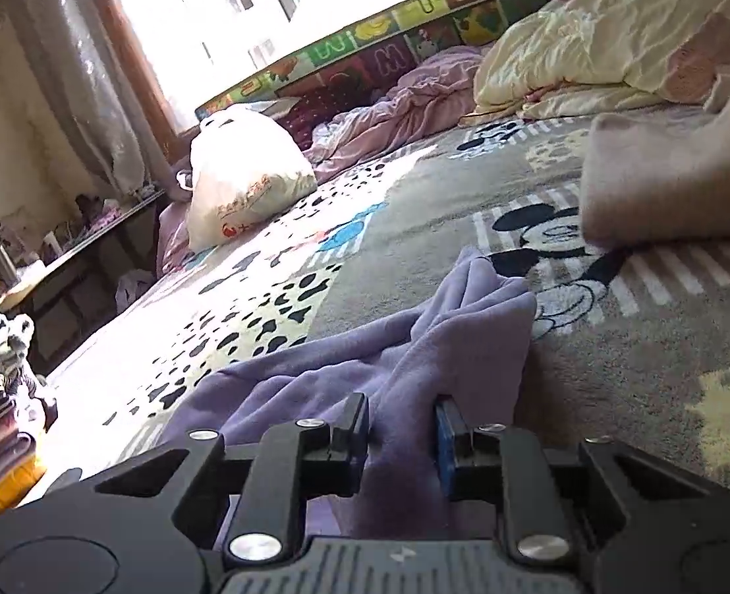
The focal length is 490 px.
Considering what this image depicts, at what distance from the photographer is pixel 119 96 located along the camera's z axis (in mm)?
1838

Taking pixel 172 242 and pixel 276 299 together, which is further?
pixel 172 242

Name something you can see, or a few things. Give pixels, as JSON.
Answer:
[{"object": "soft lilac fleece sweatshirt", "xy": [439, 331]}]

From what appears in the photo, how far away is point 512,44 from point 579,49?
271 mm

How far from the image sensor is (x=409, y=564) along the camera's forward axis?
57mm

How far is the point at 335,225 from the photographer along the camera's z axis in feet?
2.69

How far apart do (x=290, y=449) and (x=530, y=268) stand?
0.35m

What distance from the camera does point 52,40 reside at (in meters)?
1.65

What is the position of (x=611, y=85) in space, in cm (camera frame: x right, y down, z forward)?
(42.6, -37.1, 72.1)

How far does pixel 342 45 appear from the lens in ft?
5.24

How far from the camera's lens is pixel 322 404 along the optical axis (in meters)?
0.30

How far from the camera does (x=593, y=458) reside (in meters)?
0.08

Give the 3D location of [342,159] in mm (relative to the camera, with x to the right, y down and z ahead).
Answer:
(-63, -376, 1314)

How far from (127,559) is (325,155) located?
4.564ft

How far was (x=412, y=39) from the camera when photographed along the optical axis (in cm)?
155.3

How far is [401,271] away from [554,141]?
1.208 feet

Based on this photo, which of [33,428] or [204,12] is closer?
[33,428]

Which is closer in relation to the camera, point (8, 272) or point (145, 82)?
point (8, 272)
